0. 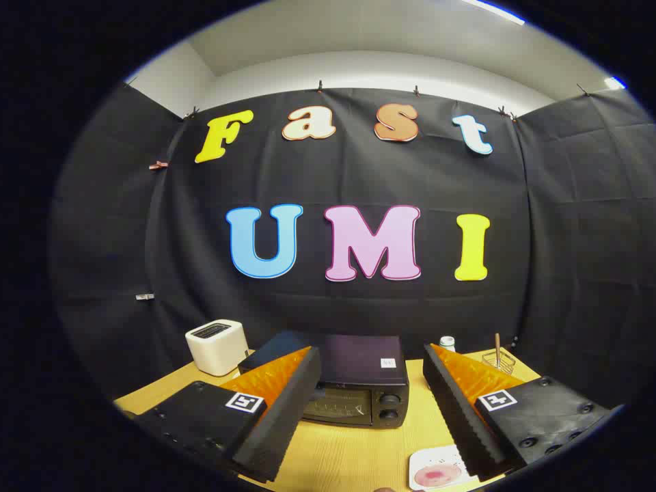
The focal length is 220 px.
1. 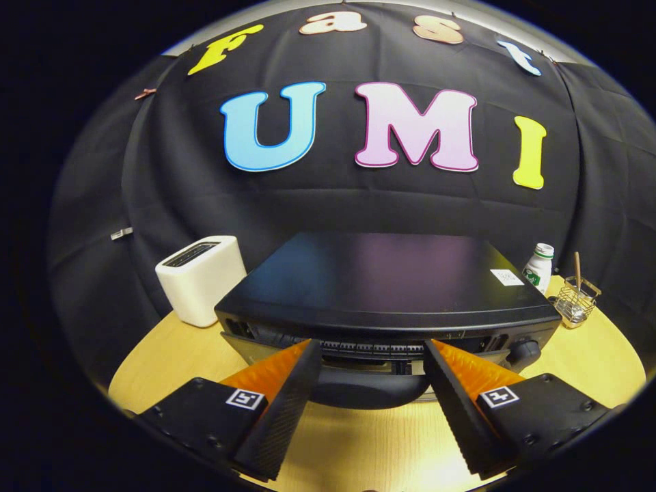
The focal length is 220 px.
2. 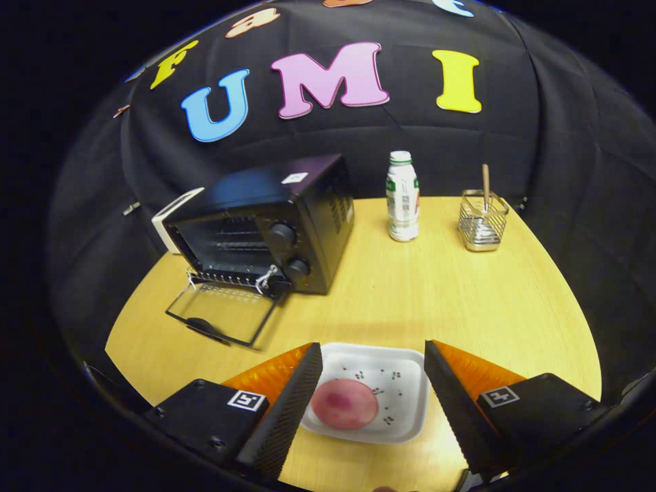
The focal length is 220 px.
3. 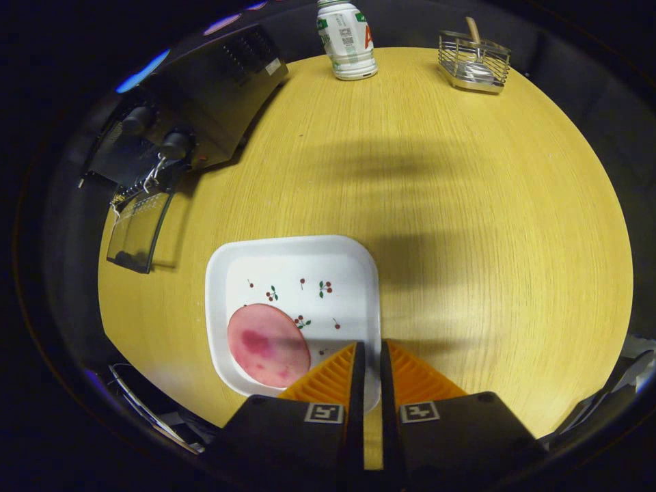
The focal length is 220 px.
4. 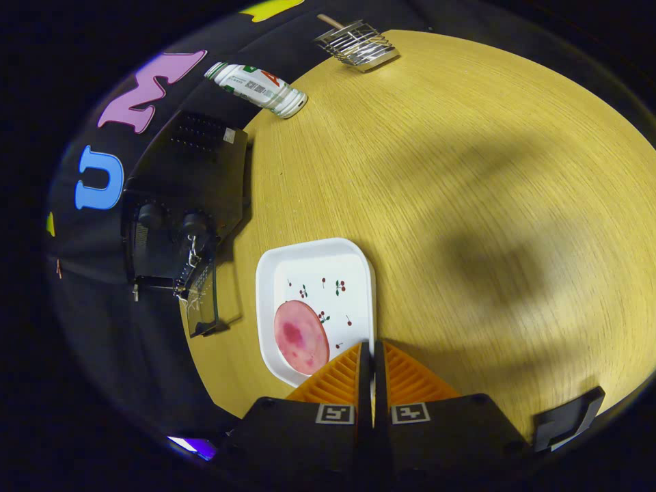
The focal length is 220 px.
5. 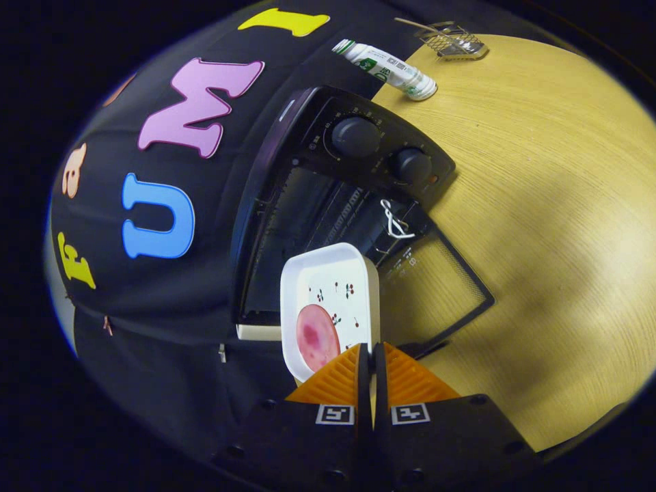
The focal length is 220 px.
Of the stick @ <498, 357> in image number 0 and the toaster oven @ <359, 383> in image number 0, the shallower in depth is the toaster oven.
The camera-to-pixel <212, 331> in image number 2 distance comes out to 30.0 centimetres.
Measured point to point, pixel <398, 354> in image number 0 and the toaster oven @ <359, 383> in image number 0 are 13.7 centimetres apart.
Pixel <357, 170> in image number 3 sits 18.4 centimetres from the camera.
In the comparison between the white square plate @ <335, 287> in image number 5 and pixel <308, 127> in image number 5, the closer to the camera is pixel <308, 127> in image number 5.
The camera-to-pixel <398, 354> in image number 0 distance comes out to 40.9 centimetres.
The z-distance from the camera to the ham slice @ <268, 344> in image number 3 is 16.2 centimetres.
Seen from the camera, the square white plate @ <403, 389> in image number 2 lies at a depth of 20.1 centimetres.
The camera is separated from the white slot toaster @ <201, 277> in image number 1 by 39.6 centimetres.
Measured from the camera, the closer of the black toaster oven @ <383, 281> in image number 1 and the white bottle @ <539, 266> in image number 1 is the black toaster oven.
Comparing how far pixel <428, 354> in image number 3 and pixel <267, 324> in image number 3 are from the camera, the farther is pixel <267, 324> in image number 3.
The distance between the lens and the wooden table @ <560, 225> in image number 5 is 11.1 centimetres.
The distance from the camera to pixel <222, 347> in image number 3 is 17.4 centimetres.
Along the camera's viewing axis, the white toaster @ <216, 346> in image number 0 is 55.2 centimetres out.
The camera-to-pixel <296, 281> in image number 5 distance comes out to 23.5 centimetres.
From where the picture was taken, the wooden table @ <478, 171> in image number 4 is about 12.1 centimetres away.
